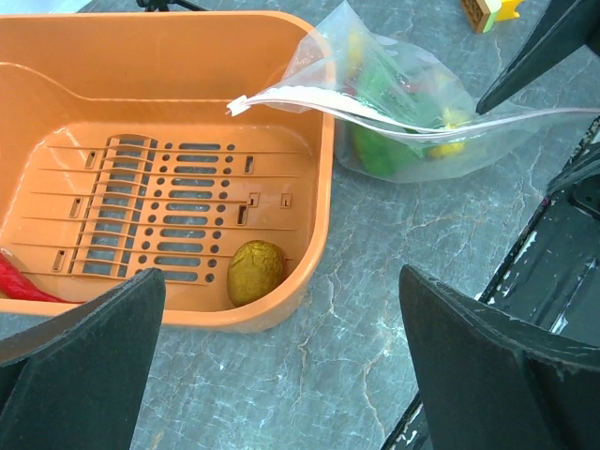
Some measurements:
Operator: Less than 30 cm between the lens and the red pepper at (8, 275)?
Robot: No
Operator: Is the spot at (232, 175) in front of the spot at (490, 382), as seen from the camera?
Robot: No
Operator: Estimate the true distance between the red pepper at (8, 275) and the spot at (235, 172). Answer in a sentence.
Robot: It's about 25.3 cm.
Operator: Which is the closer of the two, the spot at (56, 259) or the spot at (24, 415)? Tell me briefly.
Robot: Closer: the spot at (24, 415)
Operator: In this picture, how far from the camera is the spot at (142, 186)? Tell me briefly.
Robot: Roughly 46.0 cm from the viewpoint.
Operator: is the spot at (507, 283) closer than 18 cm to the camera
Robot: No
